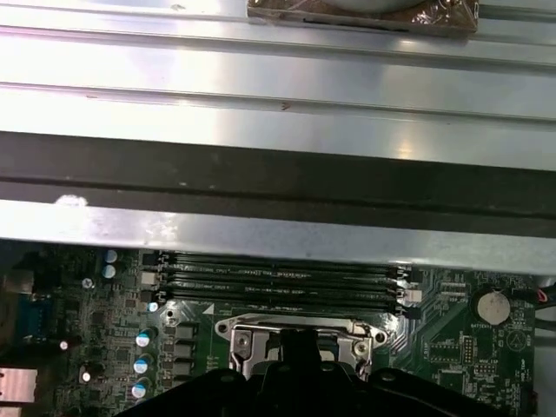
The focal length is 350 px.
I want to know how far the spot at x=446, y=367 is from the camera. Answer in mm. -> Approx. 206 millimetres.
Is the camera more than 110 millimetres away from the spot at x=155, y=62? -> Yes.
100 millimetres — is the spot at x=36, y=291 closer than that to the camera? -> No.
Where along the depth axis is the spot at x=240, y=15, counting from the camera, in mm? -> Approx. 240 millimetres.
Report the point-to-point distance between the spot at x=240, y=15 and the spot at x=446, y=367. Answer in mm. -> Approx. 267 millimetres.
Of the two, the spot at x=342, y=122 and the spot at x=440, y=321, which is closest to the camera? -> The spot at x=440, y=321.
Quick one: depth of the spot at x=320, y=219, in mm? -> Approx. 60 millimetres.
